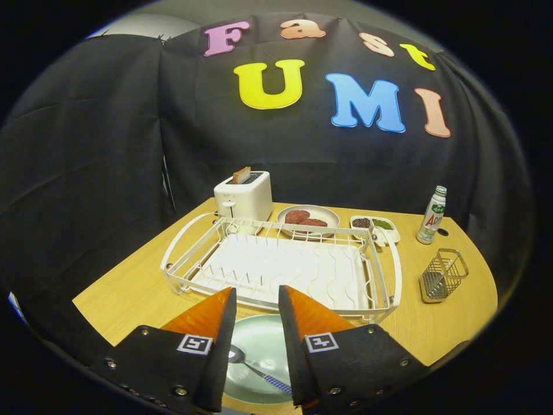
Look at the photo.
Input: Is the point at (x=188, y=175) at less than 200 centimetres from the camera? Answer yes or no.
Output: Yes.
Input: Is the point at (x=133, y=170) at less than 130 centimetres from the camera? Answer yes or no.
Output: Yes.
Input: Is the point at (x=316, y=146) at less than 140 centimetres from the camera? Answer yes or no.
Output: Yes.
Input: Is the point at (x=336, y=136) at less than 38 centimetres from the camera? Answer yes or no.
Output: No.
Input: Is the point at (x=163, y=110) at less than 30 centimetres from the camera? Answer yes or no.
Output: No.
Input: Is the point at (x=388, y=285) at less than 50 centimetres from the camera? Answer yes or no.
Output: Yes.
